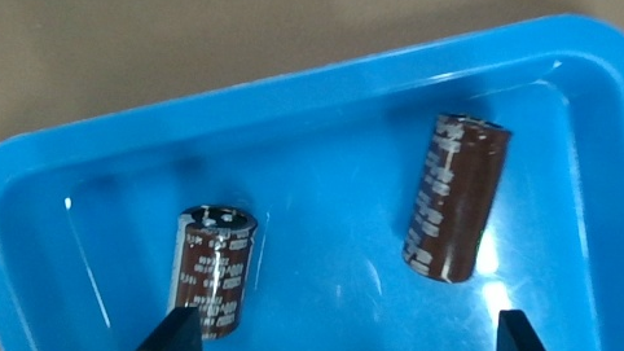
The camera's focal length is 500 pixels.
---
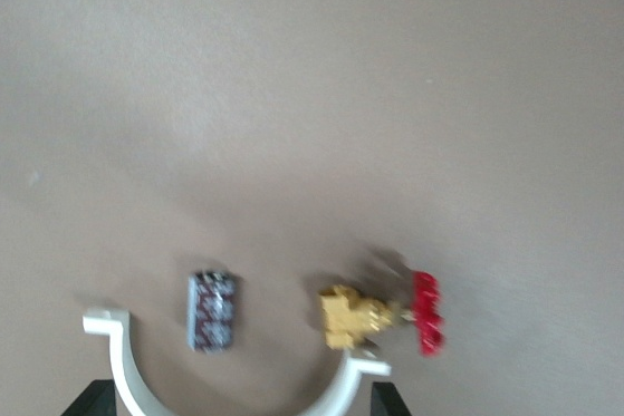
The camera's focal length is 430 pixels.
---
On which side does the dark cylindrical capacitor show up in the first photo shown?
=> Right
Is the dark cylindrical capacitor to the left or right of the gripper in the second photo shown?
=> Left
